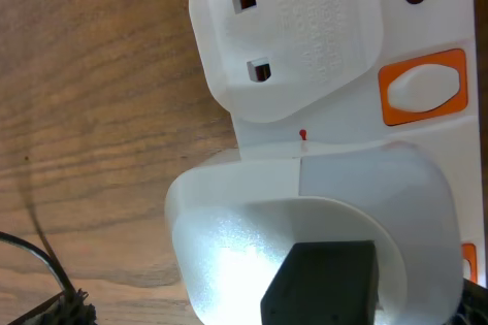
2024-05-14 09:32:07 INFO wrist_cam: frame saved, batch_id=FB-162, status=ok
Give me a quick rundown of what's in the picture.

A close-up of a white power strip with orange-framed switches and bulky white plug-in pieces on a wood-grain surface, with a dark block at the bottom and a thin cable at the left.

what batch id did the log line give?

The batch id is FB-162.

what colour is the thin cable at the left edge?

The cable at the left edge is black.

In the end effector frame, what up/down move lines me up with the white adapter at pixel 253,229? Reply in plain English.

Seen from the wrist camera, the white adapter at pixel 253,229 sits off the gripper axis vertically, at 3.1 centimeters up.

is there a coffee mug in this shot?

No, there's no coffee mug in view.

